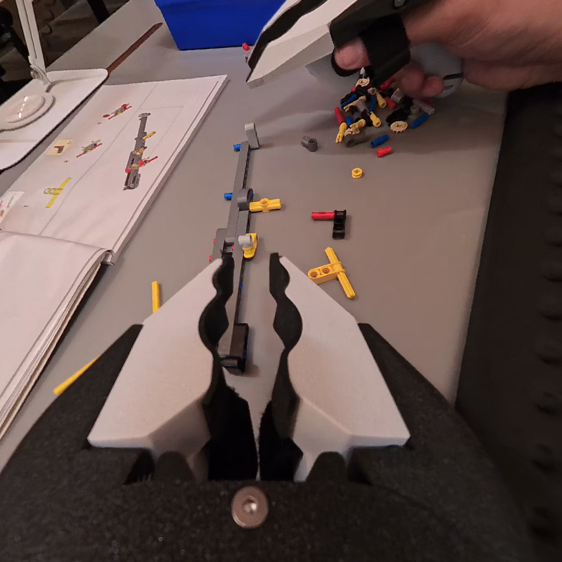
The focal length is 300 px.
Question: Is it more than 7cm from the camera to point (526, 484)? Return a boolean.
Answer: true

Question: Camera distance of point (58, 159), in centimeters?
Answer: 33.1

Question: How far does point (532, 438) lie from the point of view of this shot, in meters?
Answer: 0.124

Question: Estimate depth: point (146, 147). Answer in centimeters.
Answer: 31.4

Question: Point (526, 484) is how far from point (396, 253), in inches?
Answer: 5.0

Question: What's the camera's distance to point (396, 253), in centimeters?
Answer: 20.3

